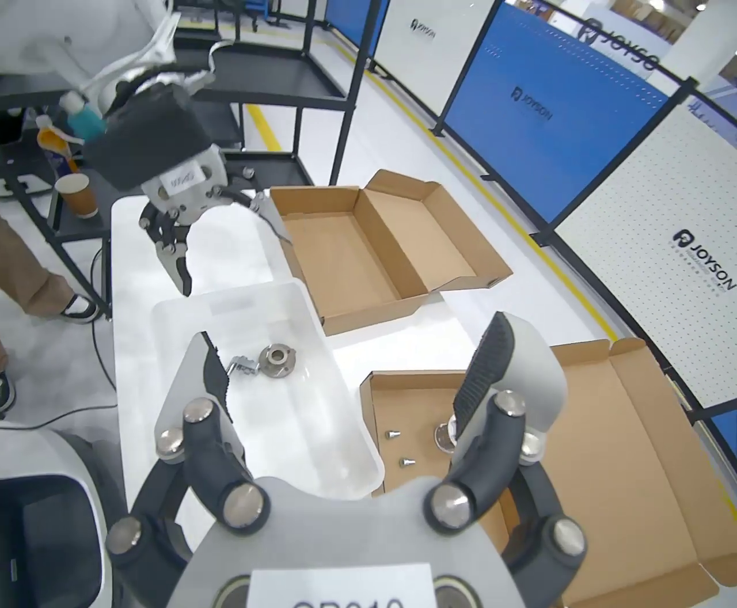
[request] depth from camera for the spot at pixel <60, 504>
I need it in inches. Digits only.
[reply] 18.5
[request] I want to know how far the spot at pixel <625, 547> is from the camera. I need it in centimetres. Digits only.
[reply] 32.9
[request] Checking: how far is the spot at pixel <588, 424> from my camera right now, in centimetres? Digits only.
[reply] 40.3
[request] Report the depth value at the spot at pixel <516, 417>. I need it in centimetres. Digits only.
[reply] 7.2
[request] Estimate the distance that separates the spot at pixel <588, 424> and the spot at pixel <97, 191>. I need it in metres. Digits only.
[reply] 1.283
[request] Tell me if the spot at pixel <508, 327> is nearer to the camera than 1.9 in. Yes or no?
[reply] no
